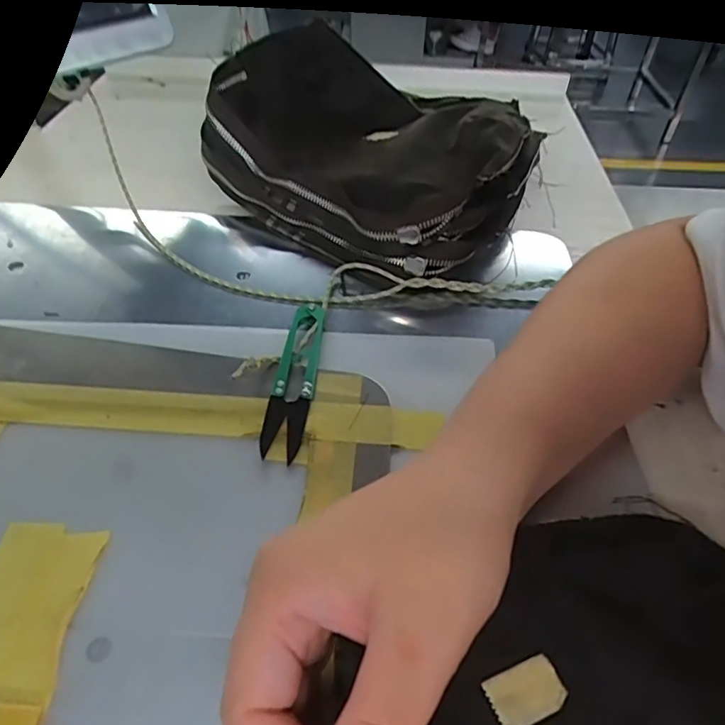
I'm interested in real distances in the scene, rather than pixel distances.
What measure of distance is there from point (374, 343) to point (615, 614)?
0.599ft

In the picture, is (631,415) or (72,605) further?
(631,415)

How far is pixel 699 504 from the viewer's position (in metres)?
0.28

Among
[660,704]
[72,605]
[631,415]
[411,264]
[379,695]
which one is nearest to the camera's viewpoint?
[379,695]

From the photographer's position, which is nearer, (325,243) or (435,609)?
(435,609)

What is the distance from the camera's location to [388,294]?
1.179 ft

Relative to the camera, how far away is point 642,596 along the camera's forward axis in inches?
8.75

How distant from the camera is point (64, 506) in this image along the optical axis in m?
0.26

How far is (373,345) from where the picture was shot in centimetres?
33.3

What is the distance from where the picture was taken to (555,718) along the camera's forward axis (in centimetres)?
20.2

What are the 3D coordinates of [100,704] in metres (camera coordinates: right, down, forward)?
(-0.096, 0.126, 0.206)

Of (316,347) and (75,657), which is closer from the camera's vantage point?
(75,657)

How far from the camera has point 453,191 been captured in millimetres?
357

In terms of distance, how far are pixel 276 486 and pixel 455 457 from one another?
10.9 centimetres

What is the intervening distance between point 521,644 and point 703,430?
0.572 feet

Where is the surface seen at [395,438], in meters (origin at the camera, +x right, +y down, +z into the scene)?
(0.017, 0.038, 0.284)

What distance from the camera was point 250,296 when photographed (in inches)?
14.18

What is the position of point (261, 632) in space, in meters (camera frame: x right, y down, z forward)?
(-0.028, 0.074, 0.155)

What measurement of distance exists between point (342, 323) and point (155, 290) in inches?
4.84

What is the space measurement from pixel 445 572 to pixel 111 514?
0.555ft

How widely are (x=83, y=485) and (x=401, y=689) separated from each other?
0.19m

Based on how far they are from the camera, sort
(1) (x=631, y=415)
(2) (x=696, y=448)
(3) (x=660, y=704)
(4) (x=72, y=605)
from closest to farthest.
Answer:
(3) (x=660, y=704) < (4) (x=72, y=605) < (1) (x=631, y=415) < (2) (x=696, y=448)

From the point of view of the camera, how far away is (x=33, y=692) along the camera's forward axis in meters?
0.20
